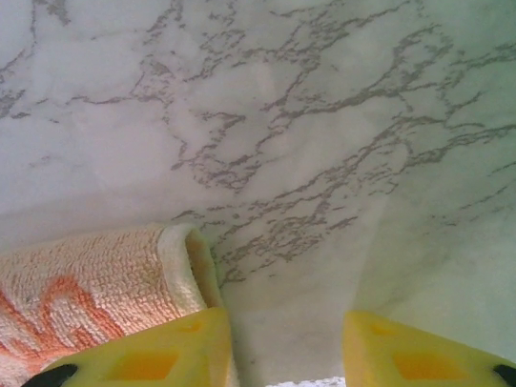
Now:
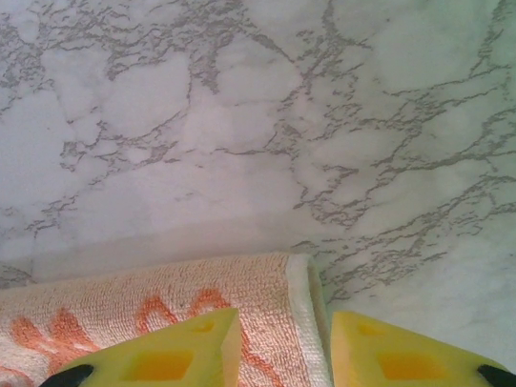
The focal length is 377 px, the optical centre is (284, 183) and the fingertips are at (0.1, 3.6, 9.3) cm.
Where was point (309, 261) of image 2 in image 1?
[191, 235]
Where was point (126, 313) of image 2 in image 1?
out of view
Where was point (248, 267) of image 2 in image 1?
[112, 245]
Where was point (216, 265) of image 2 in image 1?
[75, 245]
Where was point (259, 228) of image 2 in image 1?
[132, 197]
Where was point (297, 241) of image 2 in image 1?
[178, 211]
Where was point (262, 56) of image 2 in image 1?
out of view
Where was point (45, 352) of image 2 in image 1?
out of view
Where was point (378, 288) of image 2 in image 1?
[277, 265]
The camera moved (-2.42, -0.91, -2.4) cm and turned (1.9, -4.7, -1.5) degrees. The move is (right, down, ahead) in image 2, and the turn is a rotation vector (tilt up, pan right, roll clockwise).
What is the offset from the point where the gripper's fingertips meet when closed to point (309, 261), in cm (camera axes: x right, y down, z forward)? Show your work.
Match in image 1: (191, 235)
Lens distortion: small
Without the rotation = (191, 235) rotated by (-1.9, 4.7, 1.5) degrees = (221, 245)
Parallax in x = 221 − 309 = -88 px
Pixels from centre = 221 − 284 = -63 px
Depth = (focal length × move right − pixels from centre × move ahead) ÷ parallax = (377 × (-2.42) − (-63) × (-2.4)) ÷ (-88) = (-912.34 − 151.2) ÷ (-88) = -1063.54 ÷ (-88) = 12.1 cm
Right of the camera = (x − centre x) × depth ÷ focal length = (309 − 284) × 12.1 ÷ 377 = 0.8 cm
Down from the camera = (y − centre y) × depth ÷ focal length = (261 − 183) × 12.1 ÷ 377 = 2.5 cm
From the fingertips = (right, down, depth) − fingertips = (0.8, 2.5, 12.1) − (0.1, 3.6, 9.3) = (0.7, -1.1, 2.8) cm
Would the fingertips close on that exact spot? no
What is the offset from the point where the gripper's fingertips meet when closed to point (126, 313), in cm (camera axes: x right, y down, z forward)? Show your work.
Match in image 1: out of view, so can't triangulate
Depth ≈ 13.2 cm
Right of the camera = (x − centre x) × depth ÷ focal length = (126 − 284) × 13.2 ÷ 377 = -5.5 cm
Down from the camera = (y − centre y) × depth ÷ focal length = (313 − 183) × 13.2 ÷ 377 = 4.6 cm
From the fingertips = (right, down, depth) − fingertips = (-5.5, 4.6, 13.2) − (0.1, 3.6, 9.3) = (-5.6, 1.0, 3.9) cm
Would the fingertips close on that exact spot? no
